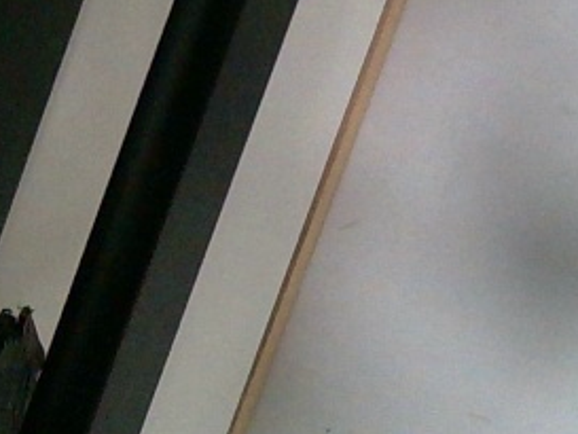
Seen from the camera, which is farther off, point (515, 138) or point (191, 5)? Point (515, 138).
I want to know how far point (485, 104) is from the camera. 9.3 inches.
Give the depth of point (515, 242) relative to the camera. 9.2 inches.
